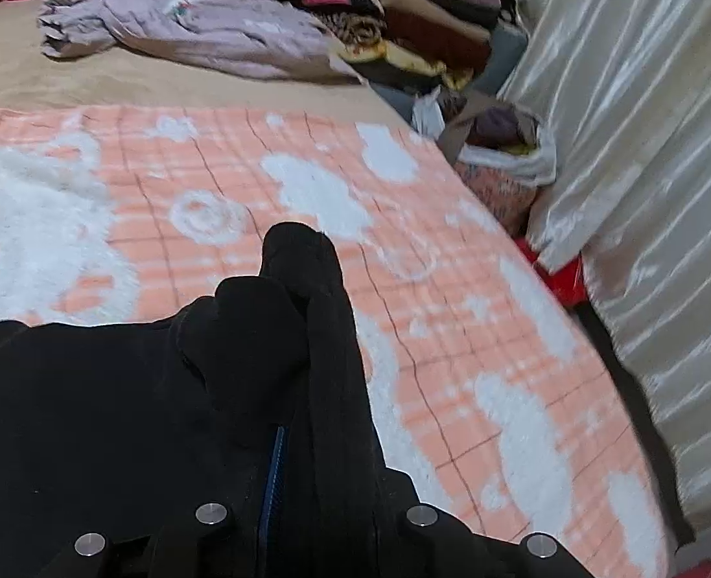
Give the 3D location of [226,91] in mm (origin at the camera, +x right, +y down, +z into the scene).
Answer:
(-171, -283, 491)

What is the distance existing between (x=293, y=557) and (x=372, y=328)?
9.29 inches

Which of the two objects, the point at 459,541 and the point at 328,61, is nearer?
the point at 459,541

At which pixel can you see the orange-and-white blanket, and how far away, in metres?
[482, 368], 0.323 metres

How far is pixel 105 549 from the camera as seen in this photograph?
52mm

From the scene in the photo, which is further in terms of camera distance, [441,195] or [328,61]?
[328,61]

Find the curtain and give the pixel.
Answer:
(676,173)

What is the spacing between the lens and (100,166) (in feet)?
0.967

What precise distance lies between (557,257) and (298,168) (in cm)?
115.3

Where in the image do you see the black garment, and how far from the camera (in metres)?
(93, 433), 0.152 metres

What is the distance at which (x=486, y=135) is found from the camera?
1.261 m

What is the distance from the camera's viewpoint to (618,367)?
1243 millimetres

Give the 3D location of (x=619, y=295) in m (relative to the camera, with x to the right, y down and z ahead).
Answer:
(0.980, -0.008, 1.240)

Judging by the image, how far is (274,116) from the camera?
18.77 inches

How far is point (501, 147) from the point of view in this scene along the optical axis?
1.278 m

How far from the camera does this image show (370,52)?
1.254m

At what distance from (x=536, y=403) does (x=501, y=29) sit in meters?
1.713

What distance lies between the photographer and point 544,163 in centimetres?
125.2

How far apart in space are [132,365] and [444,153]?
1292 millimetres
